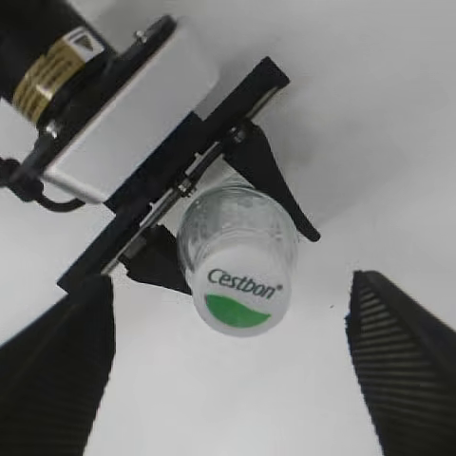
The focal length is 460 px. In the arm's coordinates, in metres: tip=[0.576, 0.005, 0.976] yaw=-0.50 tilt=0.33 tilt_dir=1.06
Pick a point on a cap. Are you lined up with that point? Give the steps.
Cap: pixel (244, 294)
Going straight down, the gripper lands at: (233, 286)
Gap right in the picture ≈ 0.003 m
Gap up in the picture ≈ -0.003 m
Picture right, in the arm's axes = (cos(yaw), sin(yaw)) = (cos(-0.50), sin(-0.50)) = (0.878, -0.479)
Picture up, in the arm's axes = (-sin(yaw), cos(yaw)) = (0.479, 0.878)
Move = gap right × picture right + gap up × picture up = 0.003 × (0.878, -0.479) + (-0.003) × (0.479, 0.878) = (0.001, -0.004) m
Goal = tip + move = (0.576, 0.005) + (0.001, -0.004) = (0.577, 0.001) m
Distance to move = √(0.001² + (-0.004)²) = 0.004 m
Lined up (within 0.02 m)? 0.004 < 0.02, so yes
